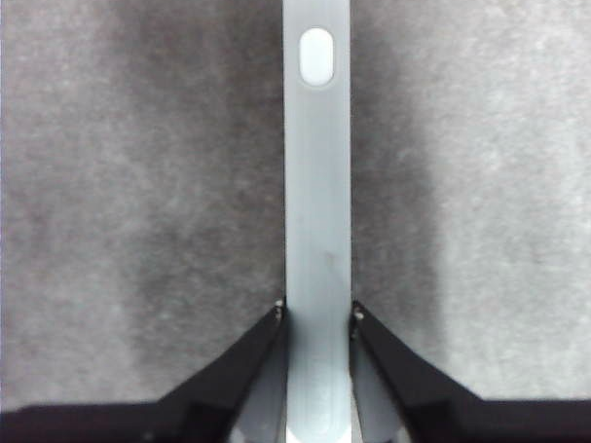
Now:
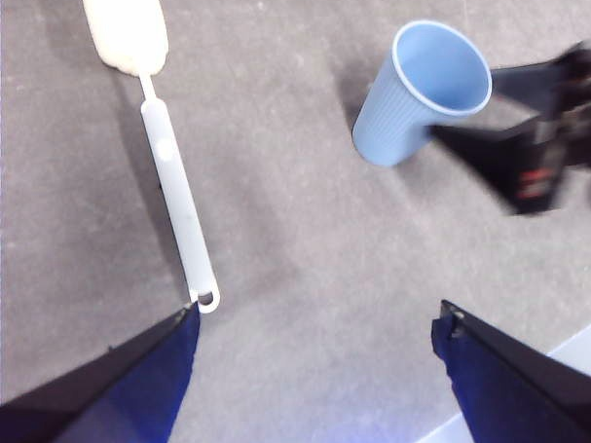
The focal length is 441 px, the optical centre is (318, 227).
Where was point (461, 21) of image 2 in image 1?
out of view
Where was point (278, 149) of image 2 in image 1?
[588, 95]
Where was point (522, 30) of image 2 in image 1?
out of view
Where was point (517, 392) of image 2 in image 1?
on the gripper
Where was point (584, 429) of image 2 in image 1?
on the gripper
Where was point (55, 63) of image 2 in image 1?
out of view
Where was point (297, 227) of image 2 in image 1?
[585, 303]
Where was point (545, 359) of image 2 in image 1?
on the gripper
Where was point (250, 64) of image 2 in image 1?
out of view
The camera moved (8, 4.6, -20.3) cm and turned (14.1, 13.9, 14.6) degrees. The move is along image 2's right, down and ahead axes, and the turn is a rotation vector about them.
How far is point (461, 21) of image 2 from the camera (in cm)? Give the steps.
Same point in image 1: out of view, so can't triangulate
Depth by eye ~ 53.6 cm
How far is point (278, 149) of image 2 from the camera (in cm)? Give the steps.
Same point in image 1: (588, 95)
Lens distortion: small
Corrected for the turn = (588, 95) rotated by (-14.1, -13.9, -14.6) degrees = (427, 172)
Parallax in x = 427 - 278 = 149 px
Pixels from centre = 427 - 318 = 109 px
Depth = (focal length * move right - pixels from centre * move ahead) / parallax = (441 * 8 - 109 * (-20.3)) / 149 = (3528 - (-2212.7)) / 149 = 5740.7 / 149 = 38.5 cm
